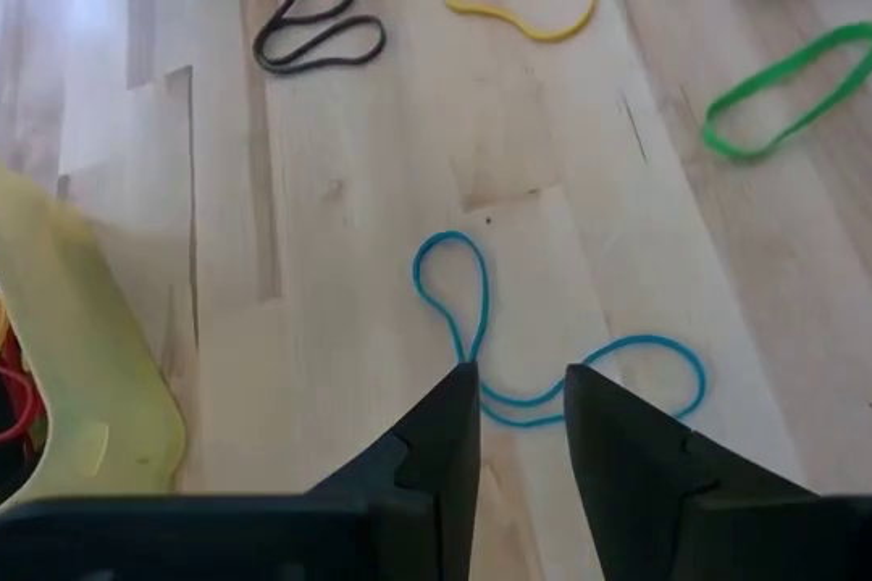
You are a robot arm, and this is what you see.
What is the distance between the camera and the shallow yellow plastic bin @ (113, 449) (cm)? 17.9 centimetres or so.
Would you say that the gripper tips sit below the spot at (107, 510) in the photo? No.
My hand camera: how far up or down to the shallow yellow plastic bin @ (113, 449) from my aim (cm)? Jog 5.6 centimetres down.
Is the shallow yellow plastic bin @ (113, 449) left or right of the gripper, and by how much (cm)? Should be 13.6 centimetres left.
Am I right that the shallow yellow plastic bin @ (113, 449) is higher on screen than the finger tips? No.
